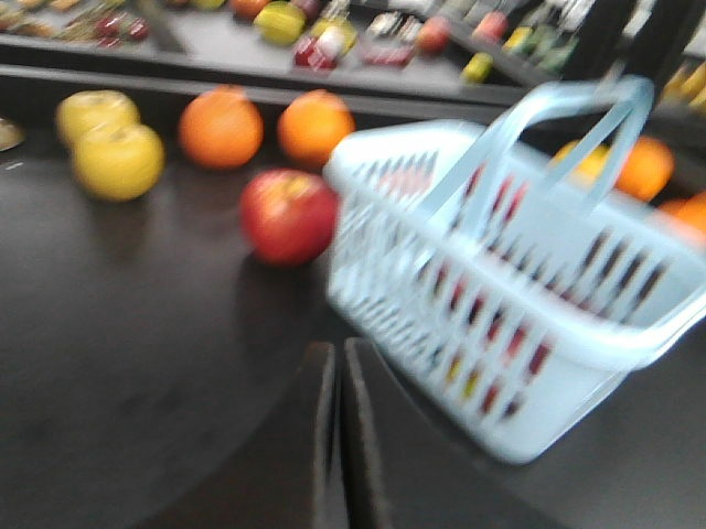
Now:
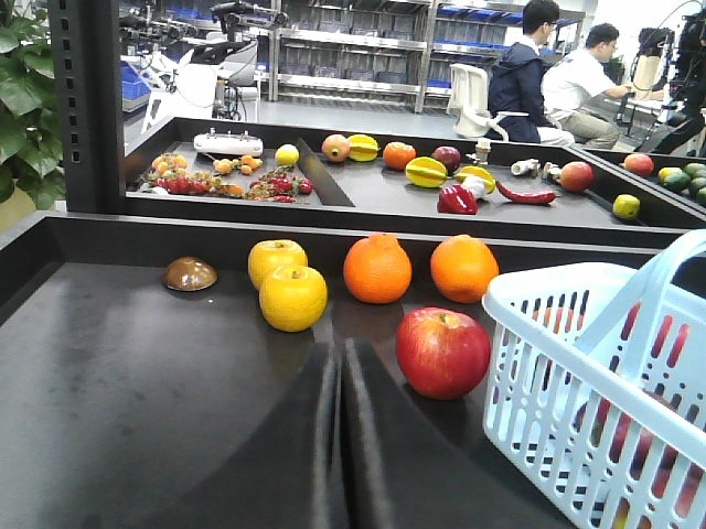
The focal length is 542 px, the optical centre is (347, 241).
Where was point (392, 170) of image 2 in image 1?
[242, 18]
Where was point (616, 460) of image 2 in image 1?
[456, 309]
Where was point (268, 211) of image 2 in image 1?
[85, 58]
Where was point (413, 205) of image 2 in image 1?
[264, 58]
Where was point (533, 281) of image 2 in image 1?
[384, 142]
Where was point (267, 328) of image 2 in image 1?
[88, 198]
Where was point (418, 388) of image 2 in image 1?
[264, 257]
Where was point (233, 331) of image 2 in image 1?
[47, 201]
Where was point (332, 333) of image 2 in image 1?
[171, 200]
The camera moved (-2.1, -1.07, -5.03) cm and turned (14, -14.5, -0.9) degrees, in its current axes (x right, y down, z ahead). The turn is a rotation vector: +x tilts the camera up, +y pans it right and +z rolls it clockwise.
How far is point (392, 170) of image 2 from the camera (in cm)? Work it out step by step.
Same point in image 1: (242, 18)
Lens distortion: small
Corrected for the turn = (242, 18) rotated by (-14, 14.5, 0.9) degrees = (386, 164)
Parallax in x = 386 - 392 = -6 px, too small to triangulate
Depth ~ 150.2 cm
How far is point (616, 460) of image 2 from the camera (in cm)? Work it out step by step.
Same point in image 1: (456, 309)
Lens distortion: small
Corrected for the turn = (456, 309) rotated by (-14, 14.5, 0.9) degrees = (621, 468)
Parallax in y = 468 - 460 = 8 px, too small to triangulate
Depth ~ 39.5 cm
